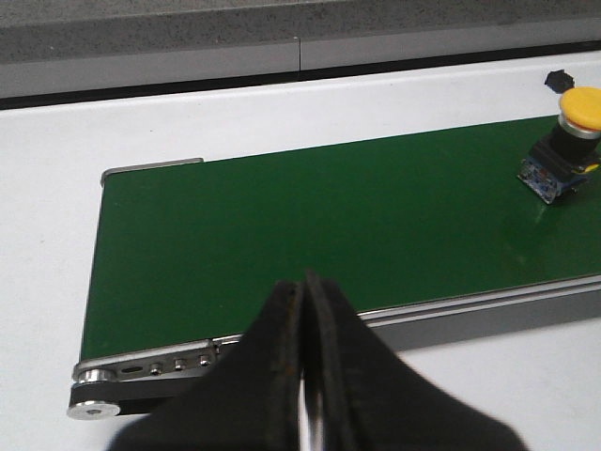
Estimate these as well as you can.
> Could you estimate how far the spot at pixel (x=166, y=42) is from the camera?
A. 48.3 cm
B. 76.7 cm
A
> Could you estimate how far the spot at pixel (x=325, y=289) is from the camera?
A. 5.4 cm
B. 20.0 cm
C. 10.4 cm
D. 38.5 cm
C
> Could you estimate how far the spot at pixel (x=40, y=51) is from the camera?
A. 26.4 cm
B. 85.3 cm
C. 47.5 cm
C
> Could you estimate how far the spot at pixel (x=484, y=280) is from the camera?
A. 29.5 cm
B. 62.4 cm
A
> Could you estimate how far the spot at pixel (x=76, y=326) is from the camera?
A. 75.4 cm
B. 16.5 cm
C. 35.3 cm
C
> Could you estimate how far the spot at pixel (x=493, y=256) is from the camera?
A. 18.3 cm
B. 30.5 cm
B
